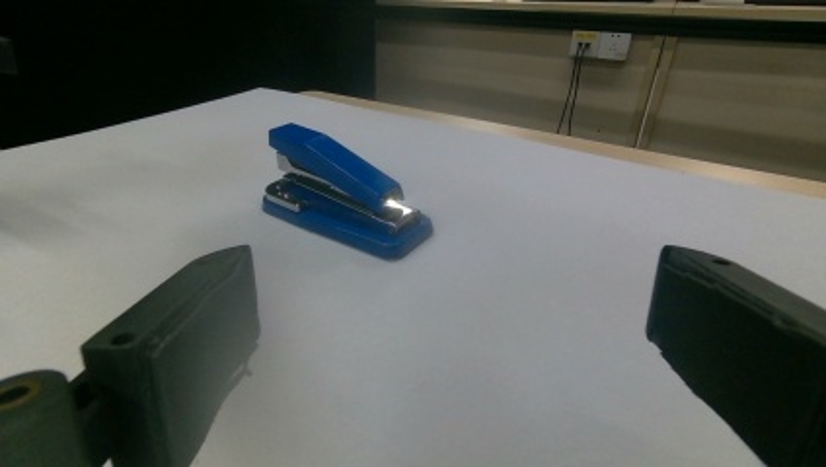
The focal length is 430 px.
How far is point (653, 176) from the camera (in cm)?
36.9
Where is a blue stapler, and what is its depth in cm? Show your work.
Pixel: (334, 195)
Edges: (329, 235), (360, 158)
Apparent size = √((360 - 329)² + (235 - 158)²) = 83 px
Actual size ≈ 5.7 cm
Distance from the camera = focal length × actual size / apparent size = 430 × 5.7 / 83 = 29.5 cm
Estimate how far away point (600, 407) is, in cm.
17.6
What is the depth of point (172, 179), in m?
0.378
